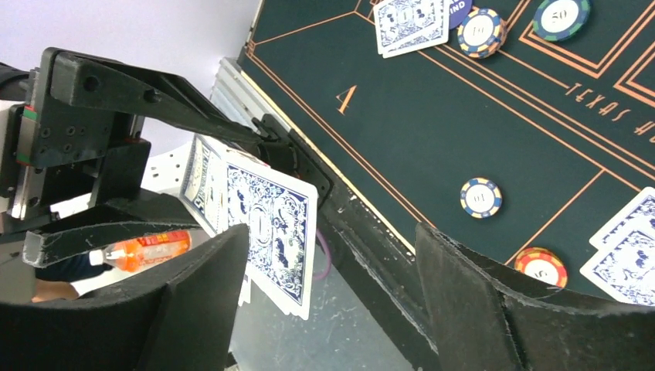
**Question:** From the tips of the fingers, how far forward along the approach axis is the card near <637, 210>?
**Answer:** 3.5 in ahead.

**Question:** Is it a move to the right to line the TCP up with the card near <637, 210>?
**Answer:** yes

